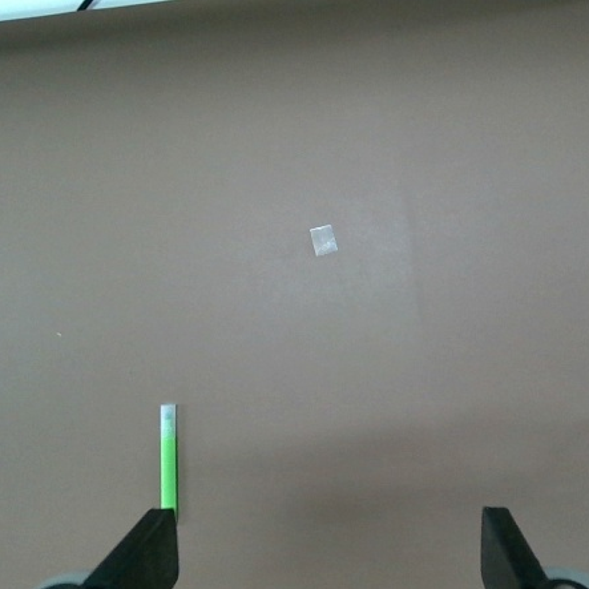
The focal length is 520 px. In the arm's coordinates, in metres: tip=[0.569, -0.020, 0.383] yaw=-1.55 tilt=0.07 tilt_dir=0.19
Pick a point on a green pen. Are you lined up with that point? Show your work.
Green pen: pixel (168, 410)
Where the gripper would land: (358, 372)
Offset right in the image ≈ -0.207 m
Offset up in the image ≈ -0.037 m
Image right, in the arm's axes = (cos(yaw), sin(yaw)) = (cos(-1.55), sin(-1.55)) = (0.021, -1.000)
Image up, in the arm's axes = (-sin(yaw), cos(yaw)) = (1.000, 0.021)
Move = offset right × image right + offset up × image up = -0.207 × (0.021, -1.000) + (-0.037) × (1.000, 0.021) = (-0.041, 0.206) m
Target = tip + move = (0.569, -0.020) + (-0.041, 0.206) = (0.528, 0.186) m
Distance to move = √((-0.041)² + 0.206²) = 0.210 m
Lined up (within 0.02 m)? 0.210 ≥ 0.02, so no
